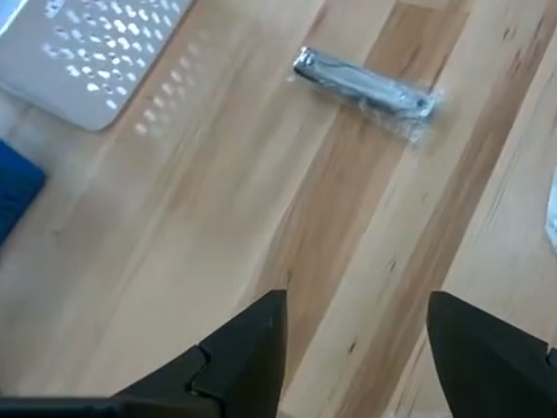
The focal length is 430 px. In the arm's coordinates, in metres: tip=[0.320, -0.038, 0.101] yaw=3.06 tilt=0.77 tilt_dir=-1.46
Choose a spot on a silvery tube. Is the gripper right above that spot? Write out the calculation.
Silvery tube: at (367, 87)
Spot straight below the gripper: (377, 364)
Gap right in the picture ≈ 0.003 m
Gap up in the picture ≈ 0.138 m
Picture right, in the arm's axes = (cos(yaw), sin(yaw)) = (cos(3.06), sin(3.06)) = (-0.997, 0.082)
Picture up, in the arm's axes = (-sin(yaw), cos(yaw)) = (-0.082, -0.997)
Move = gap right × picture right + gap up × picture up = 0.003 × (-0.997, 0.082) + 0.138 × (-0.082, -0.997) = (-0.014, -0.137) m
Target = tip + move = (0.320, -0.038) + (-0.014, -0.137) = (0.306, -0.175) m
Distance to move = √((-0.014)² + (-0.137)²) = 0.138 m
Lined up (within 0.02 m)? 0.138 ≥ 0.02, so no
